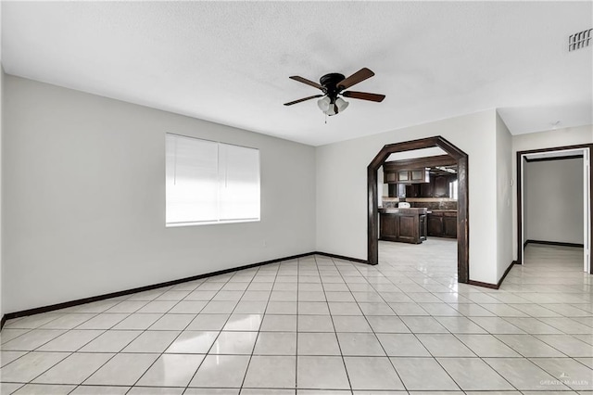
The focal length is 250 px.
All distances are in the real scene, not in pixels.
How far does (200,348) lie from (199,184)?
2646 millimetres

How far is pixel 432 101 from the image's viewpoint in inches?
136

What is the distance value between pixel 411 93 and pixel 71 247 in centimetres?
457

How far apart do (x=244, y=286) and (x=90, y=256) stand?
6.58 feet

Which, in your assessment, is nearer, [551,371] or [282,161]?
[551,371]

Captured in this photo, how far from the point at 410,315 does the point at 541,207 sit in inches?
301

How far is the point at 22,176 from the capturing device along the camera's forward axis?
9.15 ft

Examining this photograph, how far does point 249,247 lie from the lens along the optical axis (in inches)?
193

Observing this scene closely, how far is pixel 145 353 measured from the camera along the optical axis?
2.14 m

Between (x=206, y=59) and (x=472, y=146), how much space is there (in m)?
3.92

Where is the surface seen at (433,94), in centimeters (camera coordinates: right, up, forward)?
(173, 131, 321)

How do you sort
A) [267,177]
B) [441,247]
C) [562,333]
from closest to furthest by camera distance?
[562,333]
[267,177]
[441,247]

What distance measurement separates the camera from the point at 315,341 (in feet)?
7.61

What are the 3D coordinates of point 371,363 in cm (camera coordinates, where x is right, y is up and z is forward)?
(59, -132, 201)

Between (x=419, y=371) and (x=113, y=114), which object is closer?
(x=419, y=371)

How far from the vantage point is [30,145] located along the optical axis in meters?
2.84

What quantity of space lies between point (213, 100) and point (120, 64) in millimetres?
1090

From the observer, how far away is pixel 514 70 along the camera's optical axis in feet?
8.59

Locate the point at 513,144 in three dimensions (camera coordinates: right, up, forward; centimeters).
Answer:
(454, 111, 529)

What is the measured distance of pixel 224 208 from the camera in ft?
15.0

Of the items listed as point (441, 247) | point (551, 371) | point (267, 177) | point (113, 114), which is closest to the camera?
point (551, 371)

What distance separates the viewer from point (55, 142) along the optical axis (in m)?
2.98

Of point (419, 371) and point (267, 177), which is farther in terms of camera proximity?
point (267, 177)
